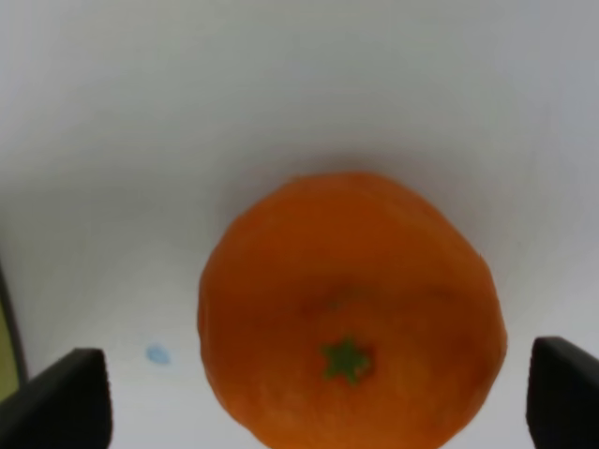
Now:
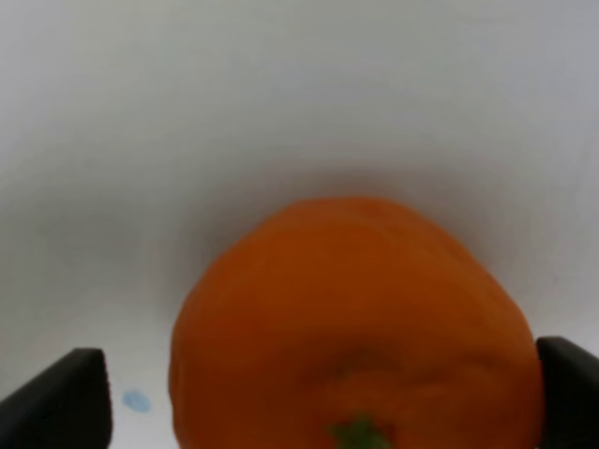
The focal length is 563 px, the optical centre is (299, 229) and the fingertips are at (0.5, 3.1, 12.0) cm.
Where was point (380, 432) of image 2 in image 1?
[362, 353]
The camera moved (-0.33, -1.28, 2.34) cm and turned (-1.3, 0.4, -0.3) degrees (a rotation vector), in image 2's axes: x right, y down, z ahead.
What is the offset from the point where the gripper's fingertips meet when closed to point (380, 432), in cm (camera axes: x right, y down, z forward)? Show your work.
In image 1: (362, 353)
Lens distortion: small
Without the rotation = (362, 353) rotated by (1.3, -0.4, 0.3) degrees = (357, 340)
Shift in y = 340 − 432 = -92 px
Pixels from centre = 340 − 229 = 111 px
Depth = (focal length × move down − pixels from centre × move ahead) ÷ shift = (563 × (-1.28) − 111 × 2.34) ÷ (-92) = (-720.64 − 259.74) ÷ (-92) = -980.38 ÷ (-92) = 10.7 cm
Right of the camera = (x − centre x) × depth ÷ focal length = (380 − 299) × 10.7 ÷ 563 = 1.5 cm
Down from the camera = (y − centre y) × depth ÷ focal length = (432 − 229) × 10.7 ÷ 563 = 3.9 cm
Offset = (right, down, depth) − fingertips = (1.5, 3.9, 10.7) − (0.5, 3.1, 12.0) = (1.0, 0.8, -1.3) cm
If I closed now, would that point be between the fingertips? yes
